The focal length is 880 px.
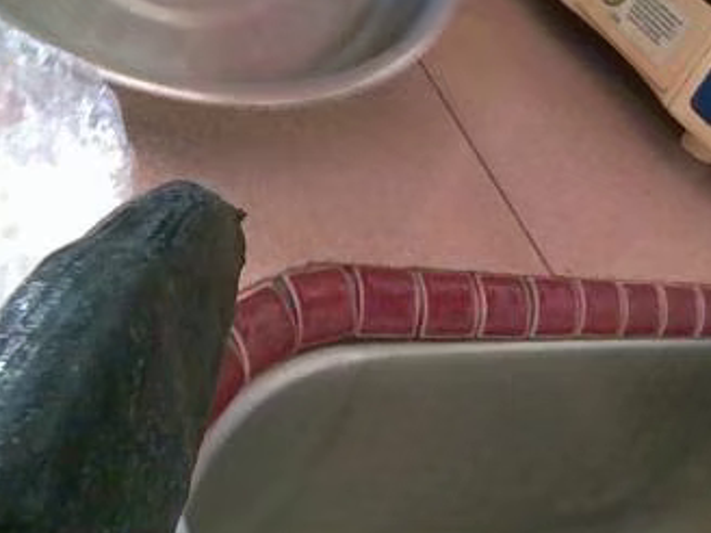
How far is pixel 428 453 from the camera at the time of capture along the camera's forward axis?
27.3 centimetres

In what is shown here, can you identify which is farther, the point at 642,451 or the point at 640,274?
the point at 642,451

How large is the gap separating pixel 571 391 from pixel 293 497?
9.4cm

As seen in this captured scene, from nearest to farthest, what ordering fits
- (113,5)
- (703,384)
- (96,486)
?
(96,486) < (113,5) < (703,384)

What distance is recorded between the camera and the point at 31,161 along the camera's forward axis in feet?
0.47

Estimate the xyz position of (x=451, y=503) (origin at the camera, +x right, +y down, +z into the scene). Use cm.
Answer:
(3.4, 8.1, 30.3)

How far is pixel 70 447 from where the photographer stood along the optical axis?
6.5 centimetres

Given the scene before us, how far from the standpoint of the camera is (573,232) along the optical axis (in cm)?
28.9

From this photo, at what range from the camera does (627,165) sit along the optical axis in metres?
0.34

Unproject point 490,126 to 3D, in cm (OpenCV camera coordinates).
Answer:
(5.1, -5.3, 32.2)

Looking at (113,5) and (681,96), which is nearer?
(113,5)

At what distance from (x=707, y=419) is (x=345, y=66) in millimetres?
198

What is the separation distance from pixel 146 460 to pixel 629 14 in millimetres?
343

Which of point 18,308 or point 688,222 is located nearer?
point 18,308

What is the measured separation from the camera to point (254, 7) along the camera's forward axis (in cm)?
28.9

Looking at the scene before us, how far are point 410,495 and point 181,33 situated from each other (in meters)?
0.17

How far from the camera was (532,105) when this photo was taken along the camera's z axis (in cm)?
35.1

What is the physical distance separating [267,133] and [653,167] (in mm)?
180

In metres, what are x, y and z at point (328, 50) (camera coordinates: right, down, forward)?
(-0.009, -0.073, 0.289)

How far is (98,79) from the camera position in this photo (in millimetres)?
162

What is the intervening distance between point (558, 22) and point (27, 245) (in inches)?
14.33

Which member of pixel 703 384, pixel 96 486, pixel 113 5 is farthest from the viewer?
pixel 703 384

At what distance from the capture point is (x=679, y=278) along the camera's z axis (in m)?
0.30
